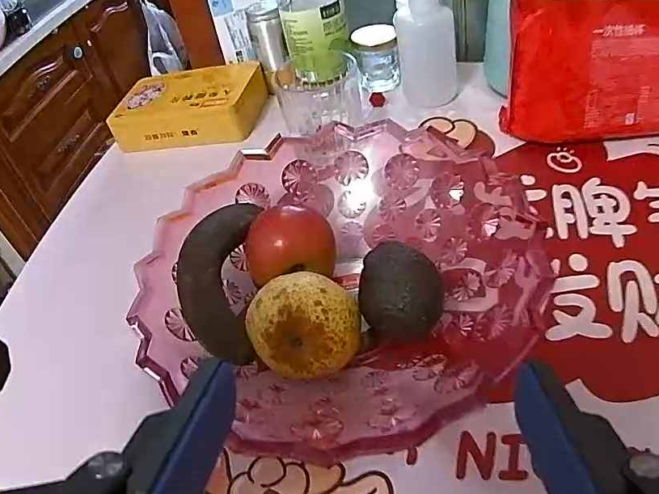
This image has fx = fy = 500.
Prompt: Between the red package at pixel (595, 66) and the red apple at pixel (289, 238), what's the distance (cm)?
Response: Roughly 30.2cm.

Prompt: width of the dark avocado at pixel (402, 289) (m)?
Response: About 0.053m.

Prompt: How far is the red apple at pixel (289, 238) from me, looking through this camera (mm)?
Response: I'd estimate 331mm.

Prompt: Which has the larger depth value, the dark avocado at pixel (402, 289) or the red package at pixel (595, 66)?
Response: The red package is further.

